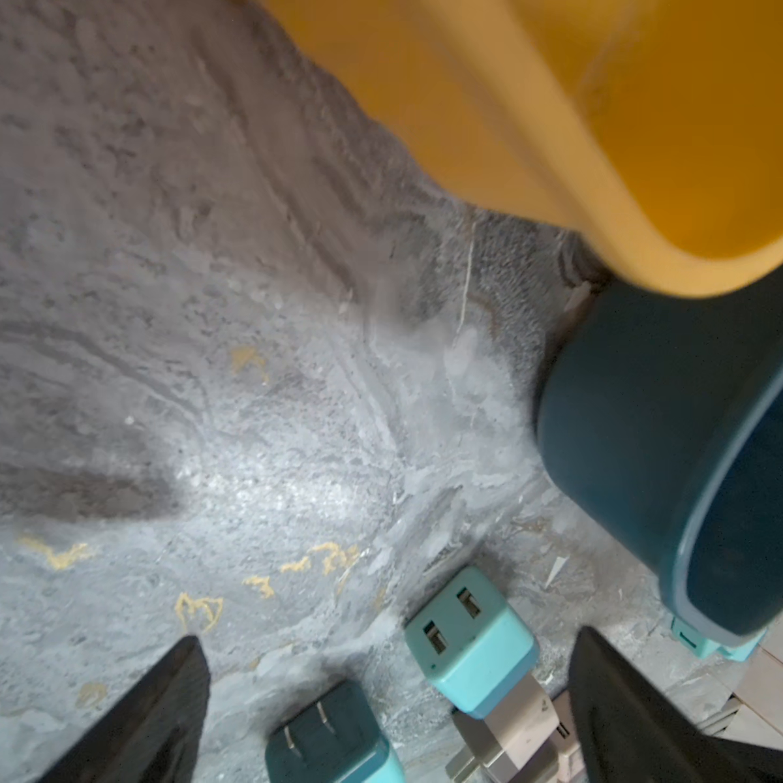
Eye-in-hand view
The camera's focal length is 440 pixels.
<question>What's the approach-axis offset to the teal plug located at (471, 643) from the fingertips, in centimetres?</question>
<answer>4.3 centimetres</answer>
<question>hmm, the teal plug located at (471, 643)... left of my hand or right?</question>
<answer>Right</answer>
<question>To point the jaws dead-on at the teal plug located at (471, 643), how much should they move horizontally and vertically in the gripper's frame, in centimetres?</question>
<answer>3.0 centimetres to the right, 5.9 centimetres down</answer>
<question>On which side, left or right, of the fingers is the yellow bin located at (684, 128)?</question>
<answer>Right</answer>
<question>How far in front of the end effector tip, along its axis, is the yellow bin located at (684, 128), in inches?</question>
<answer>2.2 inches</answer>
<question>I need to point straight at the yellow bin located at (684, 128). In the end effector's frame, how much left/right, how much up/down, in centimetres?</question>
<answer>6.9 centimetres to the right, 9.5 centimetres up</answer>
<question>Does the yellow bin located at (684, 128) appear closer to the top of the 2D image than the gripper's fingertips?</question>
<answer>Yes</answer>
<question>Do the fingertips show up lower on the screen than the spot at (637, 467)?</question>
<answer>Yes</answer>
